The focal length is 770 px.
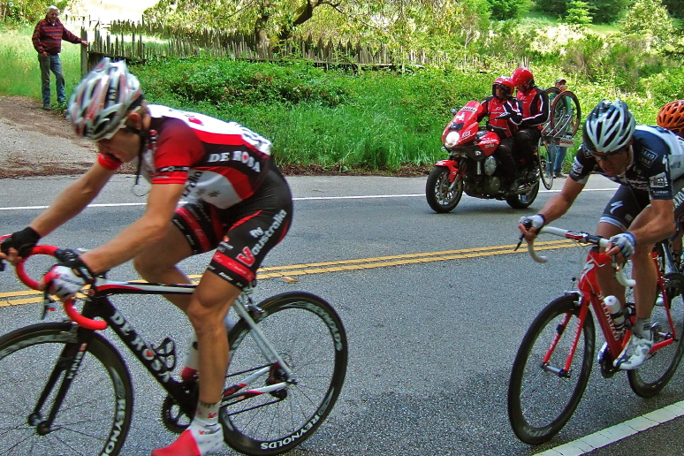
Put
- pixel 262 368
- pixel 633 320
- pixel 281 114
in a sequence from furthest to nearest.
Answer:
pixel 281 114, pixel 633 320, pixel 262 368

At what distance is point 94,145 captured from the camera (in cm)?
1410

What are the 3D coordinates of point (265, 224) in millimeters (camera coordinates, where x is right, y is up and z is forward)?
(-367, 15, 3670)

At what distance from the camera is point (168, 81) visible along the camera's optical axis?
56.1 ft

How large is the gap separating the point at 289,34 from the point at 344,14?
2042 millimetres

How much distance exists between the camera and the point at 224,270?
11.4 feet

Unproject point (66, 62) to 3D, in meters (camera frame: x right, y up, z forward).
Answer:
(-7.96, 4.79, 22.08)

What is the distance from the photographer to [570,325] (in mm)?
4371

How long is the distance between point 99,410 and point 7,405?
39 cm

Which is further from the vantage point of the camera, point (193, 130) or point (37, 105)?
point (37, 105)

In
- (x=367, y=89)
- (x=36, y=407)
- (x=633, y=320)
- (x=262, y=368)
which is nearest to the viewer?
(x=36, y=407)

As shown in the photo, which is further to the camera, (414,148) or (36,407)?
(414,148)

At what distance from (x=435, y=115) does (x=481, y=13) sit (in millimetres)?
32384

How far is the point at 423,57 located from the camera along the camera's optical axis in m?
24.7

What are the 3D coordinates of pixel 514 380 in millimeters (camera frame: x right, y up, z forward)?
(942, -831, 4187)

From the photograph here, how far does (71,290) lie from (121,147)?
0.70 metres

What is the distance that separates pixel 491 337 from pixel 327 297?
1.48m

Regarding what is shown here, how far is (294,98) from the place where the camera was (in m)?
18.6

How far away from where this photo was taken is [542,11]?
6641cm

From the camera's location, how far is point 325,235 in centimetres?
898

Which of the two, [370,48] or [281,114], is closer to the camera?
[281,114]

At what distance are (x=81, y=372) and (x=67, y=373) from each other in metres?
0.06

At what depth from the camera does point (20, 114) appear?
16350 millimetres
